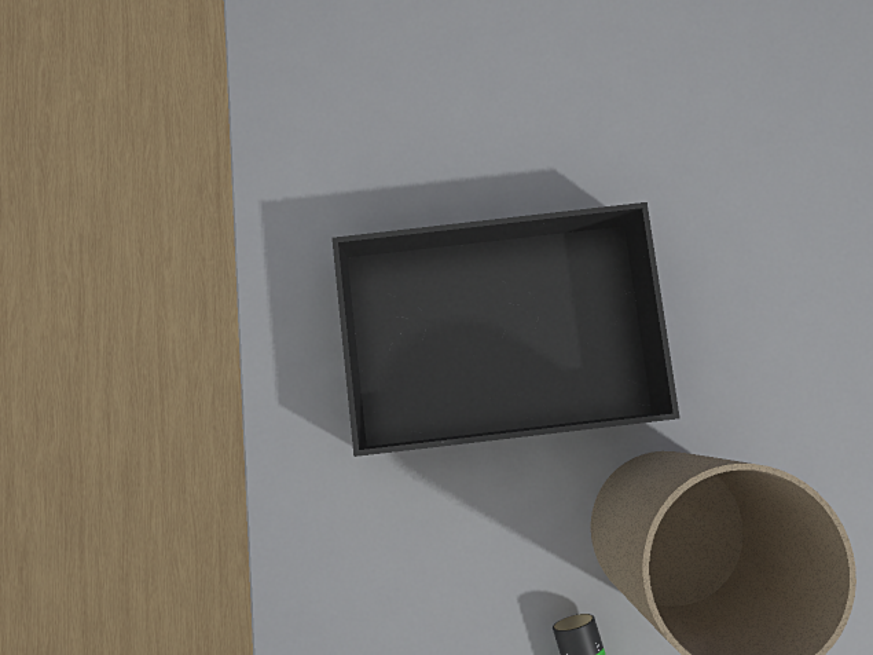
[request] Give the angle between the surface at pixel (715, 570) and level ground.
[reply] 0 deg
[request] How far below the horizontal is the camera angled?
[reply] 84 deg
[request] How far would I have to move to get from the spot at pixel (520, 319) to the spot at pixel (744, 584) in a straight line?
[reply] 25.9 cm
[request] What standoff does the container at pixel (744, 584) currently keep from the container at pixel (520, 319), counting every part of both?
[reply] 2.6 cm
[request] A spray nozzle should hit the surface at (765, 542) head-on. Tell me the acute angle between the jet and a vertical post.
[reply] 89 deg
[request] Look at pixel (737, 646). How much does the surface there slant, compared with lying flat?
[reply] 90 deg
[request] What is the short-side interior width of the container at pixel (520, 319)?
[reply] 15.4 cm
